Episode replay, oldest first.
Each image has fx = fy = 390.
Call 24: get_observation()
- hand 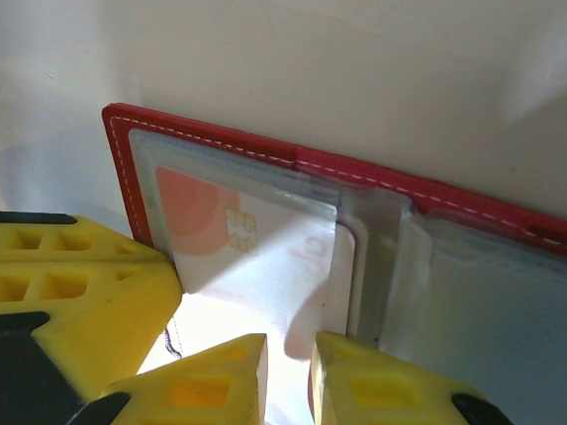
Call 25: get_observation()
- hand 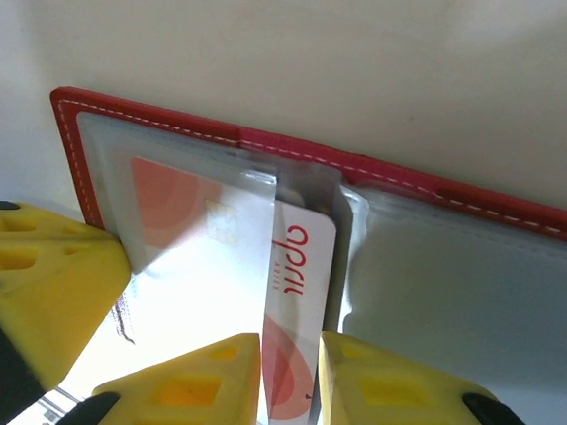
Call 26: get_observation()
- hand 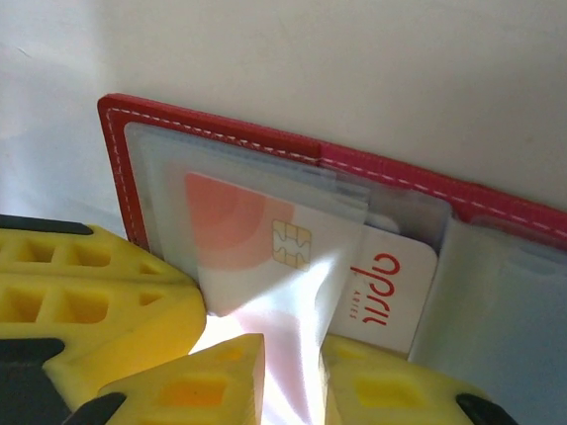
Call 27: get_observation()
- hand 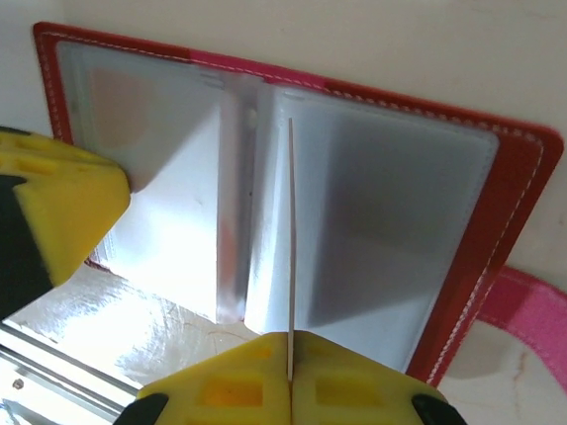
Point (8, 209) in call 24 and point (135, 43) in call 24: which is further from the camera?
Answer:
point (8, 209) in call 24
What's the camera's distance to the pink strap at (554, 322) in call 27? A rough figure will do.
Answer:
110 mm
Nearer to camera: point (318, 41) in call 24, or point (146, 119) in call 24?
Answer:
point (318, 41) in call 24
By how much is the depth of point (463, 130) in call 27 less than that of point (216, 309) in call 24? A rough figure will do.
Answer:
21 mm
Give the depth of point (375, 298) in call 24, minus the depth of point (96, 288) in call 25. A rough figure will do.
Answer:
-34 mm
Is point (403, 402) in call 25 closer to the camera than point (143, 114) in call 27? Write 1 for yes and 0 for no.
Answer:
1
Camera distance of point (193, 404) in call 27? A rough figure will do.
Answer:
61 mm
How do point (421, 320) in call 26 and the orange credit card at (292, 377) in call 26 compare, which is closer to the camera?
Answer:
point (421, 320) in call 26
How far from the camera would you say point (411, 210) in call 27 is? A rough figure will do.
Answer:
108 mm
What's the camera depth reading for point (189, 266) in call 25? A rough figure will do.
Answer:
112 mm
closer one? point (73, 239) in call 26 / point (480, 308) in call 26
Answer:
point (480, 308) in call 26
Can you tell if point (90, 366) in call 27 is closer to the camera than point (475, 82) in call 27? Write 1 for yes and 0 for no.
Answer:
0
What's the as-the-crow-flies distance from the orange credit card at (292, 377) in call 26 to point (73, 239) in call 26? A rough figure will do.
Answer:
70 mm
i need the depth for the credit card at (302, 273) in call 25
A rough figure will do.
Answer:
92 mm
